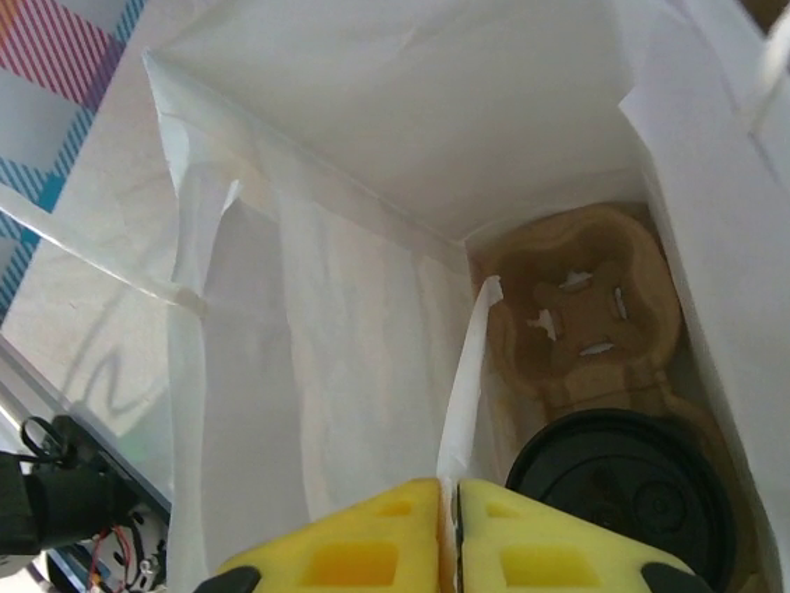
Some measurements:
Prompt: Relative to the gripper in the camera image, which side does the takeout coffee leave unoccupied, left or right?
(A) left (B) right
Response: A

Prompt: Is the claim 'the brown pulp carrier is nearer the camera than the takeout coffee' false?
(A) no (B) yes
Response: B

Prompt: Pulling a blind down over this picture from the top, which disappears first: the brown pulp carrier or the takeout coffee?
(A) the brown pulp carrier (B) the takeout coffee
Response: A

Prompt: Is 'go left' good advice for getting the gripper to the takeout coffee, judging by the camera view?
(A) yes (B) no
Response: B

